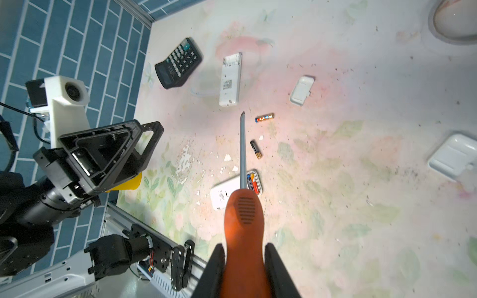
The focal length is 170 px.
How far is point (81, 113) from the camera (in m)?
0.206
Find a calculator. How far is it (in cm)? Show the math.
Location: (174, 69)
Edge pixels: (160, 82), (197, 50)
Apparent span = √((197 − 160)² + (82 − 50)²) = 49 px
Actual span ≈ 15.0 cm
Depth = focal length × actual span / apparent span = 170 × 15.0 / 49 = 52.0 cm
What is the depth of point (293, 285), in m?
0.065
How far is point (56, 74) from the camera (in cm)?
52.2
